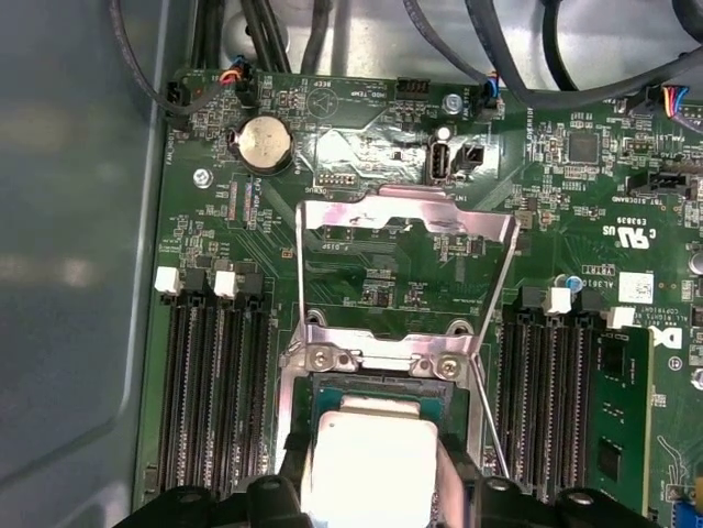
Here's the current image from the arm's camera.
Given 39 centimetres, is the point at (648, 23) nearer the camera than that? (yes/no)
Yes
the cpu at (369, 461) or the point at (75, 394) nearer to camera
The point at (75, 394)
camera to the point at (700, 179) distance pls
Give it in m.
0.166 metres
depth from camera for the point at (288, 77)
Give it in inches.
6.7 inches
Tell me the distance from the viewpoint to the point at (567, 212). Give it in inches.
6.6 inches
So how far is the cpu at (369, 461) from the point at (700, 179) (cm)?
16.4 centimetres
